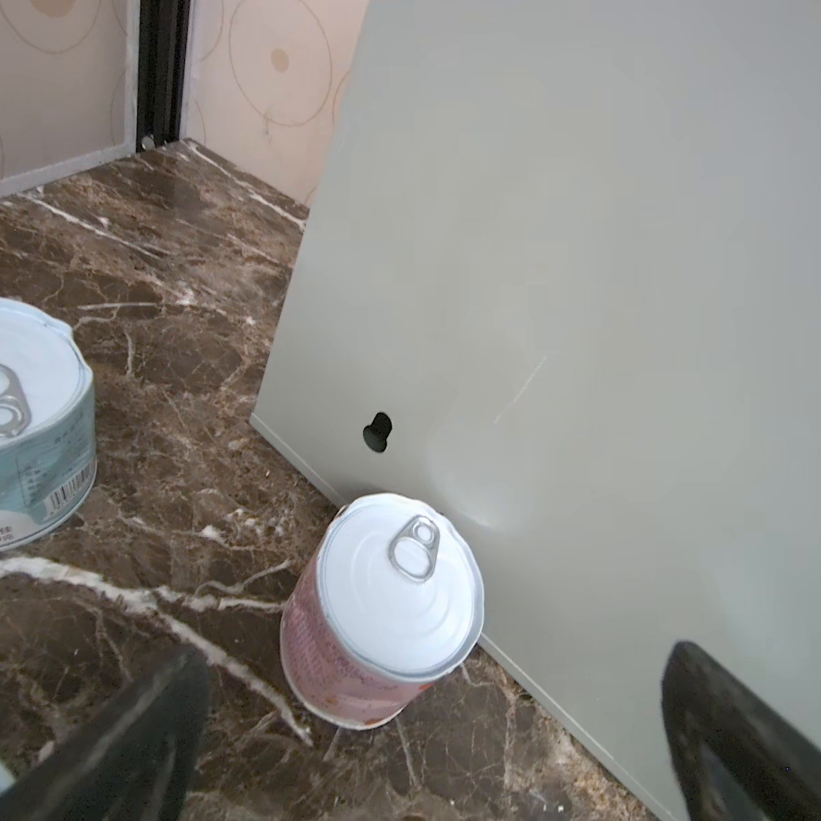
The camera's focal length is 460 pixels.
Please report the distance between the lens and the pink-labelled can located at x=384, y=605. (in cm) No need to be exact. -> 18 centimeters from the camera.
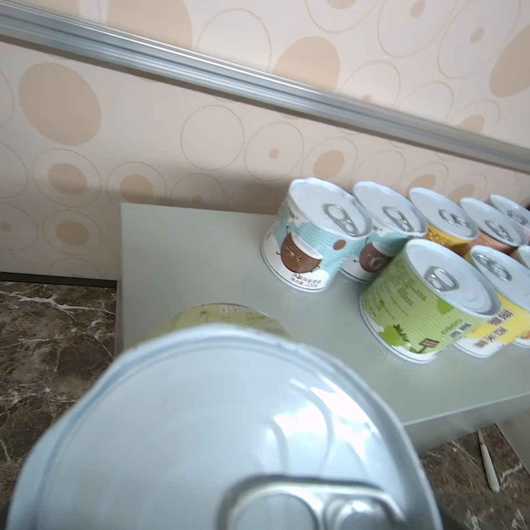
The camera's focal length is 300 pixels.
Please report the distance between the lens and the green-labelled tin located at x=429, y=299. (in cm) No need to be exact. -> 21 centimeters from the camera.
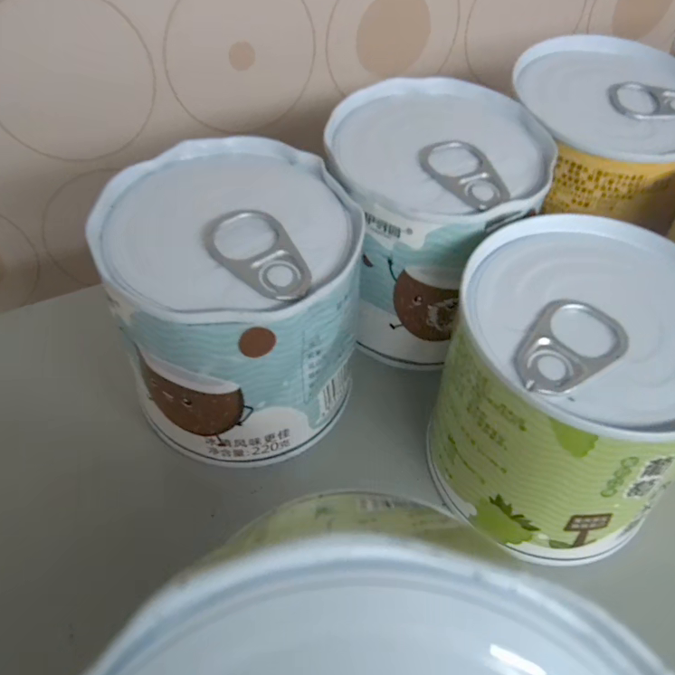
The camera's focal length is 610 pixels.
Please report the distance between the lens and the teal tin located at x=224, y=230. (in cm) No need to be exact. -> 17 centimeters from the camera.
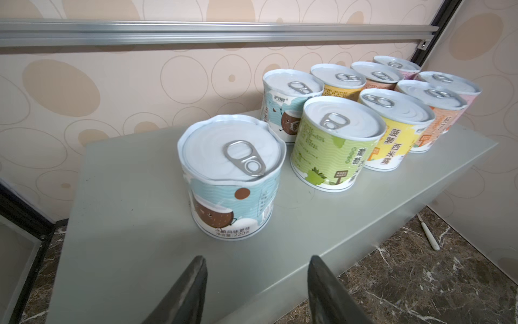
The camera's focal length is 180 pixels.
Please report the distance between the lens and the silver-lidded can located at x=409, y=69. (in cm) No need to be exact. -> 30 centimeters from the camera.
